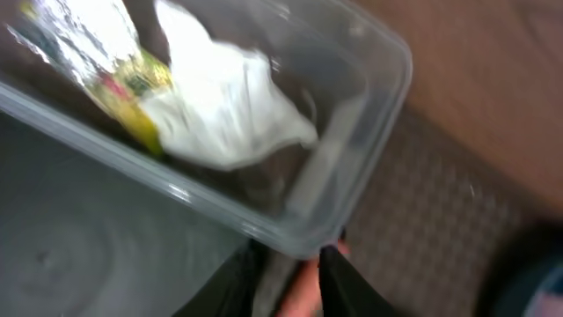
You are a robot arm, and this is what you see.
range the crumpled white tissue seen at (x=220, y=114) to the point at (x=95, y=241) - 13 centimeters
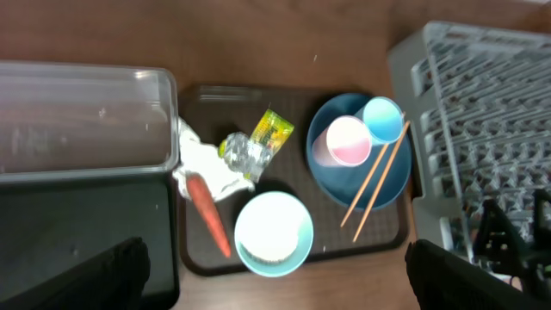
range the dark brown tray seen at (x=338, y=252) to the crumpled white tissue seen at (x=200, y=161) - 28 centimeters
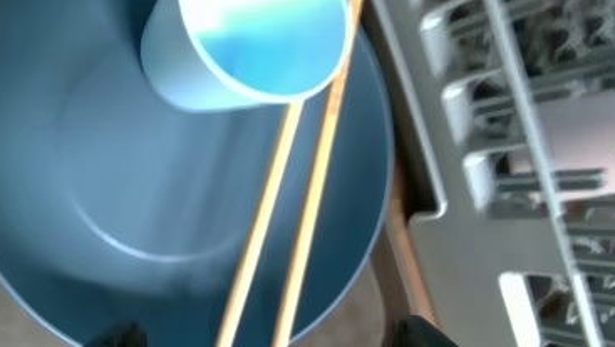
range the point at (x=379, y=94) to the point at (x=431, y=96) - 4 centimeters
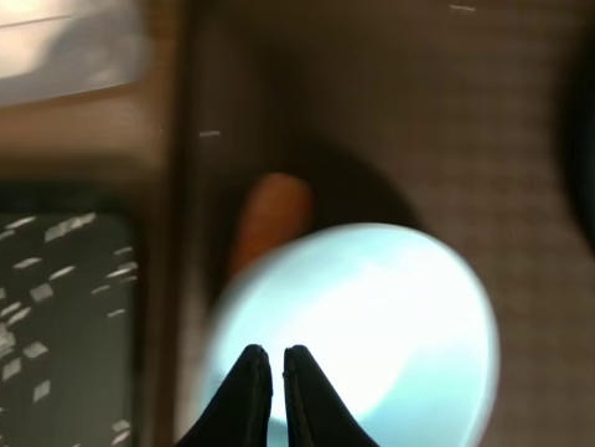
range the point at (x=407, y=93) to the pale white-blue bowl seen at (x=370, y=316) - 12 centimeters
